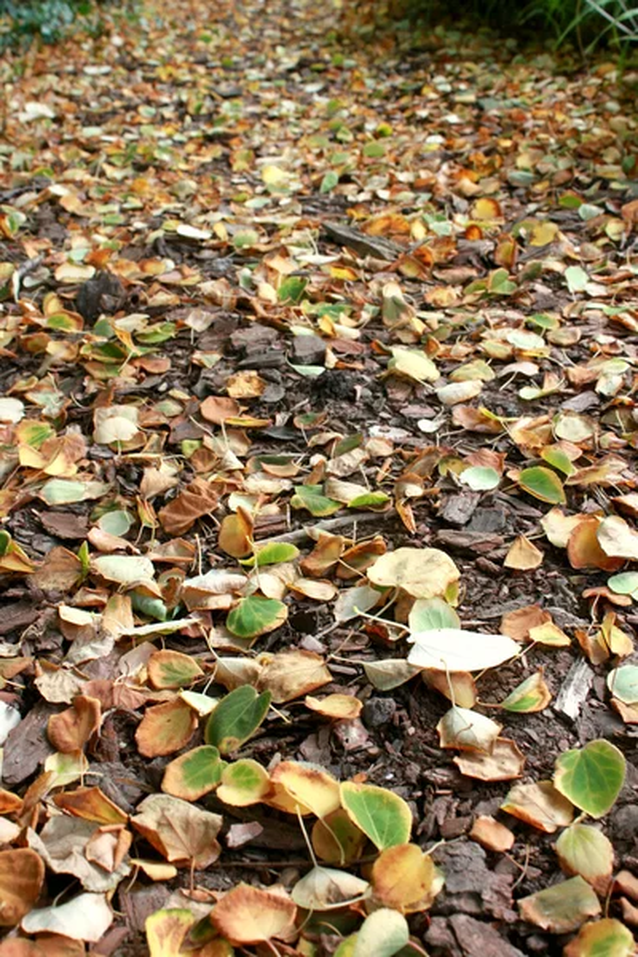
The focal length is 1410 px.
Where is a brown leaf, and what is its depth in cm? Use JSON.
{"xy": [179, 830], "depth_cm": 84.1}
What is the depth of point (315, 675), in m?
0.928
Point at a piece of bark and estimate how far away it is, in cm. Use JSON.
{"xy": [362, 243], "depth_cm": 155.2}
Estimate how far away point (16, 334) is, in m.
1.381
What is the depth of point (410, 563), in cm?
99.5
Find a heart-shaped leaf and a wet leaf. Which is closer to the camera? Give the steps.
Heart-shaped leaf: pixel (252, 914), depth: about 78.3 cm
Wet leaf: pixel (460, 649), depth: about 92.4 cm
Compare the depths: 78.3 < 92.4
Closer: heart-shaped leaf
